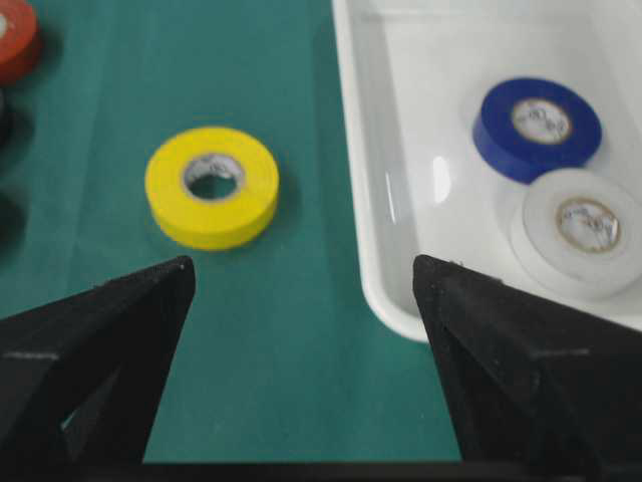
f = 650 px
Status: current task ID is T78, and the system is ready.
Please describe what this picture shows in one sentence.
The picture shows two black gripper fingers above a green surface, with a yellow tape roll and a red roll on the surface and a blue roll and a white roll inside a white tray.

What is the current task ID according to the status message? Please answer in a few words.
The task ID is T78.

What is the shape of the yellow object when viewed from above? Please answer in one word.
Round

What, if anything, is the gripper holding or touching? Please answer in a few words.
Nothing; the gripper is empty.

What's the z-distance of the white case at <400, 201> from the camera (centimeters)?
37.9cm

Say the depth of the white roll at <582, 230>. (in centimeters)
35.9cm

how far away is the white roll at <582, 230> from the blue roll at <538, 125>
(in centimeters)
7.6cm

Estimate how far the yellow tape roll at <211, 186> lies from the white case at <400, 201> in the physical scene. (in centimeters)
11.0cm

